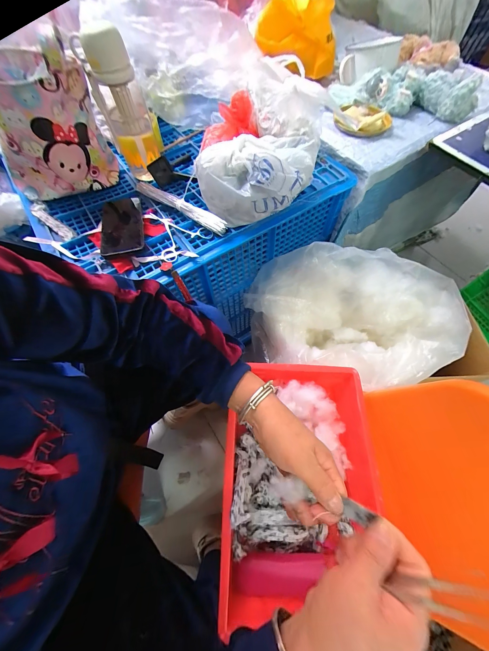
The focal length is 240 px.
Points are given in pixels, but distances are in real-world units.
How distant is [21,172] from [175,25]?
40.2 cm

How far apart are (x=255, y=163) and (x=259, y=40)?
614 millimetres

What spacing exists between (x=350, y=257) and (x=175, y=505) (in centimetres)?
81.8

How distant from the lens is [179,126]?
2.088 feet

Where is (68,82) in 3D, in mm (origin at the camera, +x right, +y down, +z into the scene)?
(-297, -410, 411)

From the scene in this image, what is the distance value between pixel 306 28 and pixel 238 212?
65.0 centimetres

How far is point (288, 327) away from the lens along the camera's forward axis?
0.57 metres

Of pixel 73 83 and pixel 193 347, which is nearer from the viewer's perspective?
pixel 193 347

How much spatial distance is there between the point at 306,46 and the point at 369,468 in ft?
3.60

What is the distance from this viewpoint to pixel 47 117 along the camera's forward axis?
411 mm

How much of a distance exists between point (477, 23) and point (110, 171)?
1619 mm

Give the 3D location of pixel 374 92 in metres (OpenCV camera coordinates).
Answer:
(0.346, -0.622, 0.651)

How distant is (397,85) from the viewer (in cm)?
64.2

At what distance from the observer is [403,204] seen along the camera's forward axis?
0.77 meters

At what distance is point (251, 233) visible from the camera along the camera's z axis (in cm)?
48.9

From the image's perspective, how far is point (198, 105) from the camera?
610 mm

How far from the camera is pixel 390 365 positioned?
0.50 m

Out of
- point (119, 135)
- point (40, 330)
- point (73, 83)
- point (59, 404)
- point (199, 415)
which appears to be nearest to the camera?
point (40, 330)

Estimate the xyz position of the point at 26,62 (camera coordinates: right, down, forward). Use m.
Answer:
(-0.389, -0.471, 0.435)

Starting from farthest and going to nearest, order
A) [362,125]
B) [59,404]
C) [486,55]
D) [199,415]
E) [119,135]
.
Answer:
1. [486,55]
2. [199,415]
3. [362,125]
4. [119,135]
5. [59,404]

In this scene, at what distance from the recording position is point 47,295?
0.23m

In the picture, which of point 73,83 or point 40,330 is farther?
point 73,83

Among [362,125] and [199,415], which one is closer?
[362,125]
